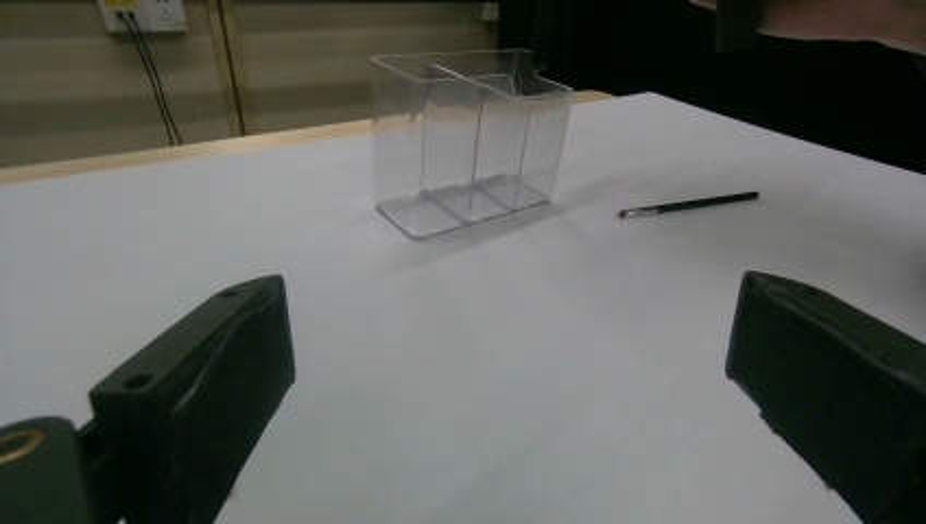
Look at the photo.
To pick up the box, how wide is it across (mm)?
133

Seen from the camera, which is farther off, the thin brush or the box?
thin brush

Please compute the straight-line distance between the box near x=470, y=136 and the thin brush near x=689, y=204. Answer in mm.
200

